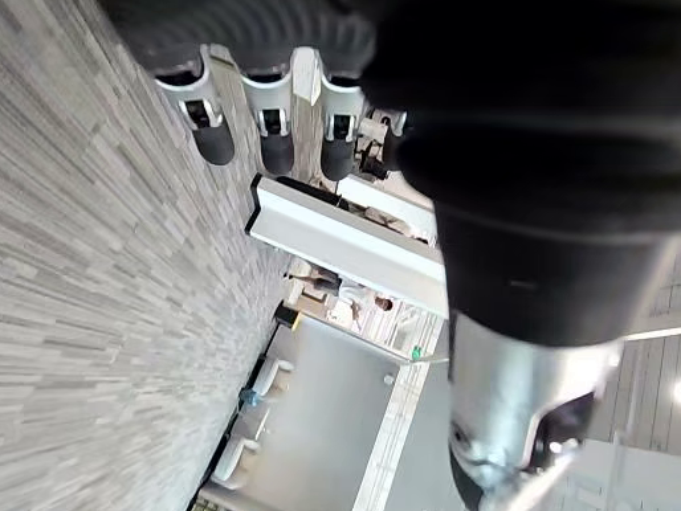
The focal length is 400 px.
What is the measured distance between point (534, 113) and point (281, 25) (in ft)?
0.33

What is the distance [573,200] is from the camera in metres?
0.11

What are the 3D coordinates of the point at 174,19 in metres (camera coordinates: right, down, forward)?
(-0.065, -0.092, 0.152)

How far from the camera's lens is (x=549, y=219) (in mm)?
113

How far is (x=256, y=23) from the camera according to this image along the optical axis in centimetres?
14.9

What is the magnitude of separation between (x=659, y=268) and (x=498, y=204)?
0.07 meters

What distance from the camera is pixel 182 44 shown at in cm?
16.8

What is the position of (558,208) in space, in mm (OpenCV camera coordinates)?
(57, -12, 106)

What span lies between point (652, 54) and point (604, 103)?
1.2 cm

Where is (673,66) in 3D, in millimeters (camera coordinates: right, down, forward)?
(71, -40, 86)

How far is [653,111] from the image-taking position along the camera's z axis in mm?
88

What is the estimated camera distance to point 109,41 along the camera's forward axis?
1.00 m

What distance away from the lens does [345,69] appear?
0.540ft

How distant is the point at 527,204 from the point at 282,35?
0.11 meters

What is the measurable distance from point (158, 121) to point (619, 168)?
151.7 centimetres

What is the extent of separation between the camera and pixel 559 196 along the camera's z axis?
0.11 metres

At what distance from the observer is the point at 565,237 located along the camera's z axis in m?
0.11

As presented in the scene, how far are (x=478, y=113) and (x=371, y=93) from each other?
4.0 cm
